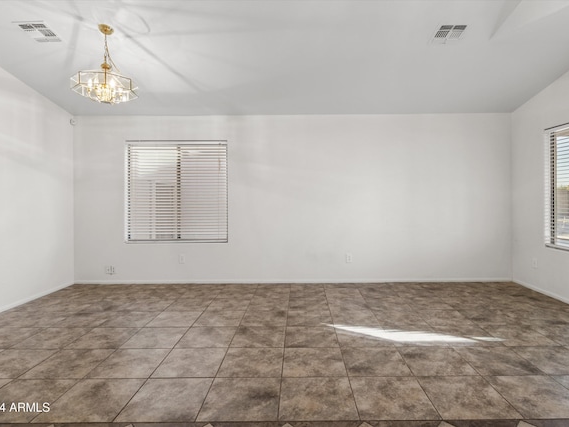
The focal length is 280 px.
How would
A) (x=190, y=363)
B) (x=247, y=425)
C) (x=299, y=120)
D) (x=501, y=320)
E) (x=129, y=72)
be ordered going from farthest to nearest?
(x=299, y=120), (x=129, y=72), (x=501, y=320), (x=190, y=363), (x=247, y=425)

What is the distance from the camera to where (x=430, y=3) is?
2.57m

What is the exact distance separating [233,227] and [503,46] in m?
4.18

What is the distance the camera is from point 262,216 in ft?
15.0

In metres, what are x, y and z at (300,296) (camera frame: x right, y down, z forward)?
(0.23, 1.15, 3.88)

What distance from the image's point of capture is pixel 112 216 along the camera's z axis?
184 inches

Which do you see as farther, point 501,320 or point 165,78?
point 165,78

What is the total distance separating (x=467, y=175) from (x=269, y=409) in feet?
14.6

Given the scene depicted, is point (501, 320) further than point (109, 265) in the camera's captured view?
No

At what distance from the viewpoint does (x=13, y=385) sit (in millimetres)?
2037

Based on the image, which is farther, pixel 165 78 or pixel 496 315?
pixel 165 78

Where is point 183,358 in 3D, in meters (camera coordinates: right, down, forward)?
(-0.82, 1.18, 2.33)

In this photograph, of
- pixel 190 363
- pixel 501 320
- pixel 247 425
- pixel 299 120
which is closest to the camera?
pixel 247 425

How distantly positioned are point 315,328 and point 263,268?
1893 millimetres

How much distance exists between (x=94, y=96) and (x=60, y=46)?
100 centimetres

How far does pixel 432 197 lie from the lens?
446 centimetres

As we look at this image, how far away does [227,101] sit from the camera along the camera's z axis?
4.20m

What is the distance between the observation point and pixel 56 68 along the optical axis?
3577 millimetres

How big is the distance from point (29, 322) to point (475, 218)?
608cm

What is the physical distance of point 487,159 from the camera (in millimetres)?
4389

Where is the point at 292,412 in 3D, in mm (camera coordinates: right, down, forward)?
(51, 1188, 1676)

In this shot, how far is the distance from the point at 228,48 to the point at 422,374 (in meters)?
3.63

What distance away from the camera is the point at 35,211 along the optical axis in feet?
13.3
